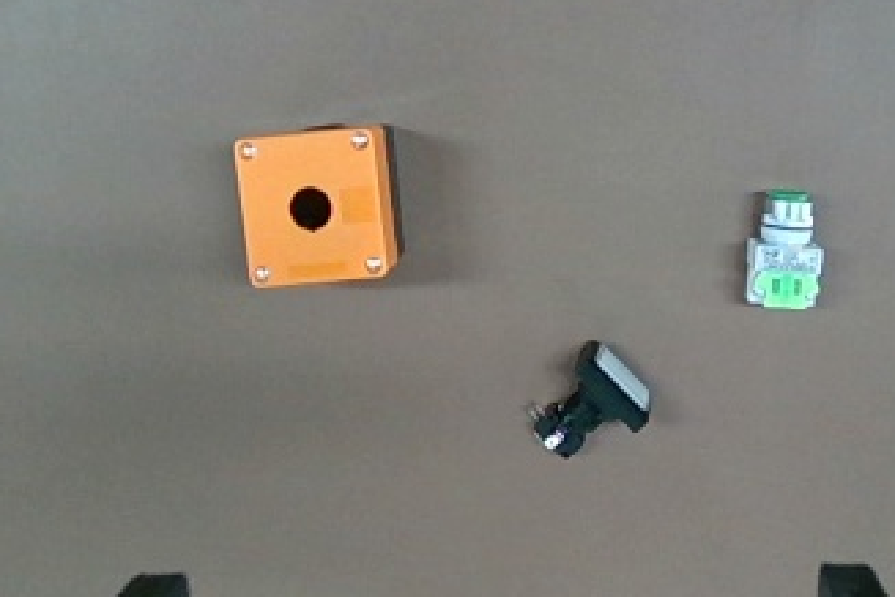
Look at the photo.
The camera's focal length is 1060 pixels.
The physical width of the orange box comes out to eight centimetres.
